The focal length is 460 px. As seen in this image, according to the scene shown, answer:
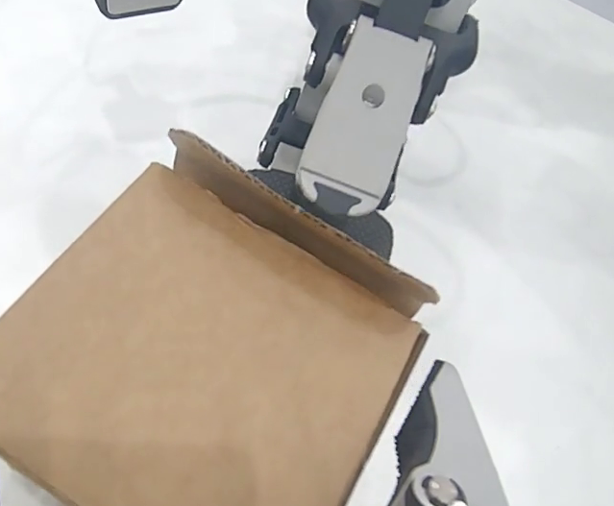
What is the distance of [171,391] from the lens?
85 millimetres

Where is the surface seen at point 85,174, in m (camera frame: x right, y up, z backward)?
(-0.104, 0.040, -0.213)

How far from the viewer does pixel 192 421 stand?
83 millimetres

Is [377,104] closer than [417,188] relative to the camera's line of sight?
Yes

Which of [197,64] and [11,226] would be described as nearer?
[11,226]

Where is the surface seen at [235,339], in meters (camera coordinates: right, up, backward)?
(-0.015, -0.018, -0.098)

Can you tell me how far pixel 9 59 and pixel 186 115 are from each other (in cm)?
10.4

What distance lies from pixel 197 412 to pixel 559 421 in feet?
0.662

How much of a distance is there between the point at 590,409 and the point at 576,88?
286 mm

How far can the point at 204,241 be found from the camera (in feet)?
0.366

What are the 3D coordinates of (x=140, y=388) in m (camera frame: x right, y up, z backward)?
(-0.031, -0.026, -0.083)

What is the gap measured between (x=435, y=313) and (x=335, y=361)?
144 millimetres

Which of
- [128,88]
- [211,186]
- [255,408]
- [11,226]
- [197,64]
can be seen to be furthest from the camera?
[197,64]

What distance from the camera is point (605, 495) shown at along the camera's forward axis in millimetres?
211

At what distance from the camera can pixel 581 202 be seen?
1.110 ft

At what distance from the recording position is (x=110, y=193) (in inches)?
8.29

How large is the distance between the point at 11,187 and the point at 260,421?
176 millimetres

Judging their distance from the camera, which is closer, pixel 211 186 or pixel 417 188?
pixel 211 186

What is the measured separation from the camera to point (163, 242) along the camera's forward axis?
0.354 feet

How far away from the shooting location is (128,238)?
10.6 cm

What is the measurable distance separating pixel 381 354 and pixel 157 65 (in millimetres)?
236

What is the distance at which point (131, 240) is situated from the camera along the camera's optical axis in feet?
0.346

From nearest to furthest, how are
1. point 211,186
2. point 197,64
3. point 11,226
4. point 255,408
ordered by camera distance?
1. point 255,408
2. point 211,186
3. point 11,226
4. point 197,64
